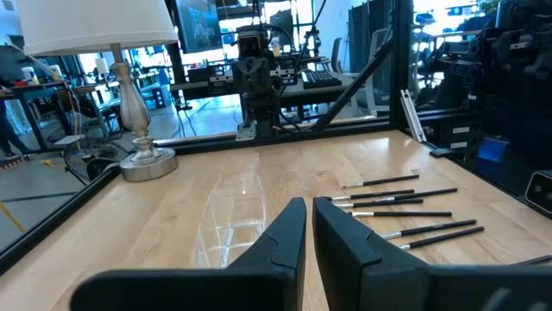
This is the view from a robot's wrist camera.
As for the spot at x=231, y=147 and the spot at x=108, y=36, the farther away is the spot at x=231, y=147.
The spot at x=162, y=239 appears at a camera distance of 0.413 meters.
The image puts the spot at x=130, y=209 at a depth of 0.512 meters.
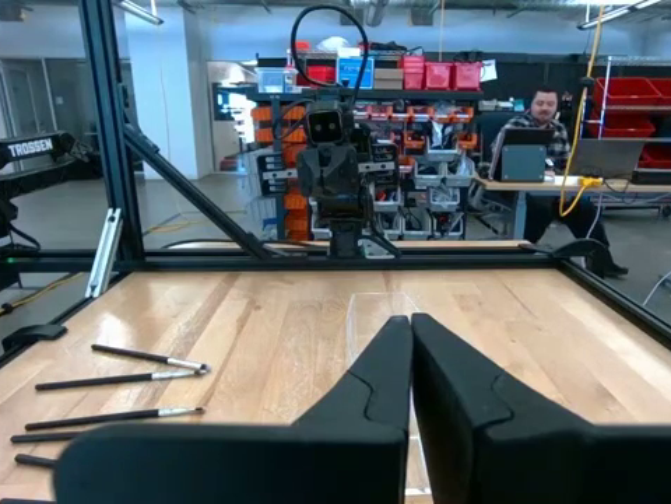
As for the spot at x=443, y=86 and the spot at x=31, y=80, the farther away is the spot at x=31, y=80.
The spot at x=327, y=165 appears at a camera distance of 0.563 meters.
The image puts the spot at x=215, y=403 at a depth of 0.415 meters.
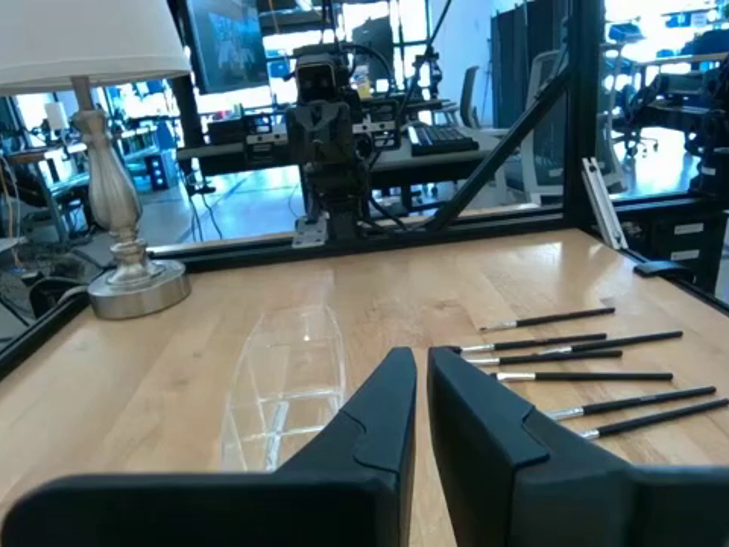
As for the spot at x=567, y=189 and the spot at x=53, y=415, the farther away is the spot at x=567, y=189.
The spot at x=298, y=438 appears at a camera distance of 0.373 meters.
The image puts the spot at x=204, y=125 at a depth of 1.239 meters.
